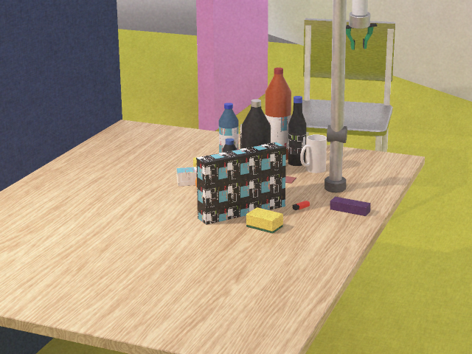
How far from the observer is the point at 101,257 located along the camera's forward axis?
8.511ft

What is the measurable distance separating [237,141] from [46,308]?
115.0 centimetres

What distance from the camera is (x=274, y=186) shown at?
113.18 inches

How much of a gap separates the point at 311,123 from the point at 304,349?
2215 millimetres

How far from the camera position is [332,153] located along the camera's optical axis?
117.76 inches

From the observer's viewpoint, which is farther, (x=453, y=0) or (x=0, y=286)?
(x=453, y=0)

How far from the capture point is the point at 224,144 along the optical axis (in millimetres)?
3284

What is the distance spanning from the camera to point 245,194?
111.37 inches

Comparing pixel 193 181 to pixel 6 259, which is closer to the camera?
pixel 6 259

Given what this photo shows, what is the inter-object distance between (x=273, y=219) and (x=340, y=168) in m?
0.385

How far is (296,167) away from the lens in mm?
3236

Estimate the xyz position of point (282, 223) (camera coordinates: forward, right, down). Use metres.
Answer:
(2.773, 0.134, 0.134)

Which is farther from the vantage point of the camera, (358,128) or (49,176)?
(358,128)

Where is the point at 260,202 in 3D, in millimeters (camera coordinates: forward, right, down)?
(2867, 73, 75)

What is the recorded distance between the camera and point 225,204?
280.5 centimetres

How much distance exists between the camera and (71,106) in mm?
3381

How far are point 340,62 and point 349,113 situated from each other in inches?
62.61

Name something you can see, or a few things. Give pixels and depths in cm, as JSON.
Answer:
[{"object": "bottle", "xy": [279, 108], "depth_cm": 322.5}]
